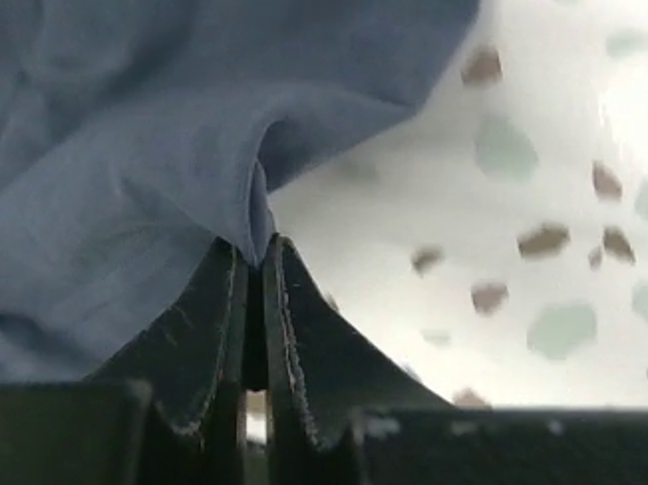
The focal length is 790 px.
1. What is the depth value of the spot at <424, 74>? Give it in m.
0.203 m.
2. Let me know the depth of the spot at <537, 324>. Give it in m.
0.231 m.
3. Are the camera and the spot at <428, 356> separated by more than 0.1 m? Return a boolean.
True
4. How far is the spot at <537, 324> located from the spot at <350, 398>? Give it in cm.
16.4 cm.
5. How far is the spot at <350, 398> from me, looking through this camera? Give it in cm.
7.8 cm.
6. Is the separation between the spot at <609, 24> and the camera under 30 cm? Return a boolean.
True
